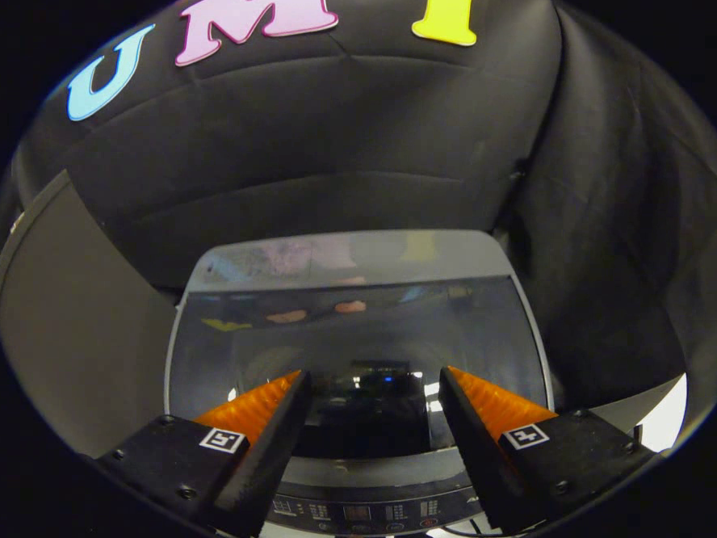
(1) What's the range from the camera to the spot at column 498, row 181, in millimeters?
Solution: 677 millimeters
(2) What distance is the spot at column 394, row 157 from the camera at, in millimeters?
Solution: 598 millimeters
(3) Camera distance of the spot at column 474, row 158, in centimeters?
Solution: 61.4 centimeters
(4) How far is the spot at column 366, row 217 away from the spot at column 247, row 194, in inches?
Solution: 13.2 inches
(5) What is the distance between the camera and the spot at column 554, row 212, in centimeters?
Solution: 57.4 centimeters
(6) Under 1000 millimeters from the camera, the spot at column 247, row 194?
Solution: yes
